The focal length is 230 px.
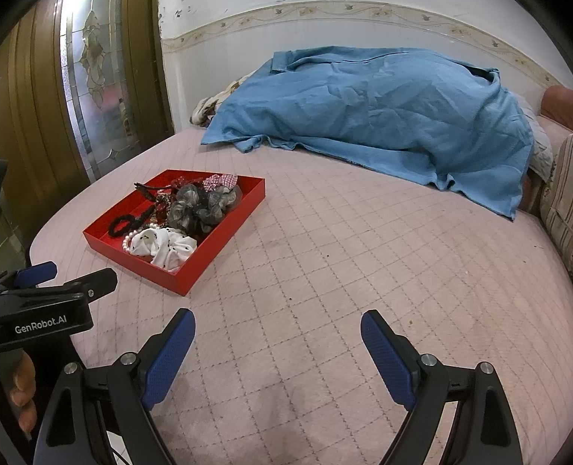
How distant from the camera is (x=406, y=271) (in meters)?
0.263

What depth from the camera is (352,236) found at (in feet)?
1.047

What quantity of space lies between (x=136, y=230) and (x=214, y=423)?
0.301 meters

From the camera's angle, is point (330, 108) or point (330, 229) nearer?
point (330, 229)

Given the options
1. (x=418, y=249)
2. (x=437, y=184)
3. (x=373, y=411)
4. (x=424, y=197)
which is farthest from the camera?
(x=437, y=184)

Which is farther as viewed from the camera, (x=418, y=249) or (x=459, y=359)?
(x=418, y=249)

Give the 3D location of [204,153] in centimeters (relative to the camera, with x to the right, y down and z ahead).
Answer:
(-23.6, -23.3, 60.7)

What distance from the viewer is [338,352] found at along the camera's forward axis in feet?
0.600

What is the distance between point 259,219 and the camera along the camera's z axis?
1.147 ft

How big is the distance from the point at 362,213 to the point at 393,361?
12.36 inches

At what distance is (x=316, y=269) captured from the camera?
10.58 inches

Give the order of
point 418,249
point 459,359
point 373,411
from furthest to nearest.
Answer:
point 418,249 > point 459,359 > point 373,411

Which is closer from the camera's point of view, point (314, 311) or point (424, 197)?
point (314, 311)

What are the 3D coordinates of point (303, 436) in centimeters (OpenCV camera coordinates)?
(1.5, 15.4, 12.3)

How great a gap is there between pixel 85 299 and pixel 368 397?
215 millimetres

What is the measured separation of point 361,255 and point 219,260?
0.183 m

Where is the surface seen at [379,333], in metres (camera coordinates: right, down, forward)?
(0.041, 0.043, 0.086)

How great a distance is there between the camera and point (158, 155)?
64.4 cm

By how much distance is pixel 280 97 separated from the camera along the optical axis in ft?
1.985

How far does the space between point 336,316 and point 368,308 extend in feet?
0.121

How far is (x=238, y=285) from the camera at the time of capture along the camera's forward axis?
9.70 inches

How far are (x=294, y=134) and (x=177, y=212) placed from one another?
448mm

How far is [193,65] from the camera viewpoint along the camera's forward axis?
3.081 ft
